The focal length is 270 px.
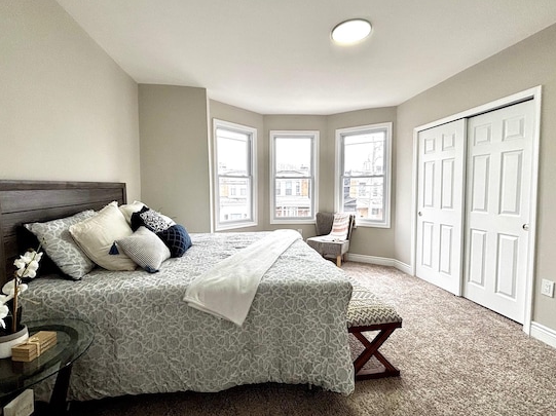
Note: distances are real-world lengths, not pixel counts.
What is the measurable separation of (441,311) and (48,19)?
4.04 metres

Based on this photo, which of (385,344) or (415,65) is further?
(415,65)

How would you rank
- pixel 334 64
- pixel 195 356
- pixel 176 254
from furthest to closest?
pixel 334 64
pixel 176 254
pixel 195 356

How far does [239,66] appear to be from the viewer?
2692 millimetres

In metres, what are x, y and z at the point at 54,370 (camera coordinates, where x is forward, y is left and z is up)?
(0.97, 0.85, -0.62)

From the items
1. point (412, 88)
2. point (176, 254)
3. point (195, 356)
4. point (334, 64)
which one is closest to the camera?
point (195, 356)

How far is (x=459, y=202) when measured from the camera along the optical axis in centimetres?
311

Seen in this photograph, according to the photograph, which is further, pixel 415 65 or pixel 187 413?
pixel 415 65

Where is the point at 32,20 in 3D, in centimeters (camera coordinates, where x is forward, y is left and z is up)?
(151, 150, 115)

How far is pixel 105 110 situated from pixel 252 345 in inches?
93.7

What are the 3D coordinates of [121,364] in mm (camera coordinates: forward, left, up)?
(1368, 828, -823)

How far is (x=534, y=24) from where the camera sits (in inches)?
84.9

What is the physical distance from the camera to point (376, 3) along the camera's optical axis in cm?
182

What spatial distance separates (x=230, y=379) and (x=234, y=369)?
0.06 metres

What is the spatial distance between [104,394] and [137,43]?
259 centimetres

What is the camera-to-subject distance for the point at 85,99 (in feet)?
6.78

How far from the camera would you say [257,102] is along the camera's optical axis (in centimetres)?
388

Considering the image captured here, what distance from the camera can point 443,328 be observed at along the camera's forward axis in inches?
97.4

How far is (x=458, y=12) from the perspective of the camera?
1954 mm

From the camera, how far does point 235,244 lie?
2.43 metres

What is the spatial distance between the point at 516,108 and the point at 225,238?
296cm

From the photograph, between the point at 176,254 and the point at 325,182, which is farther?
the point at 325,182

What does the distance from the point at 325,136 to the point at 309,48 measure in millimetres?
2385
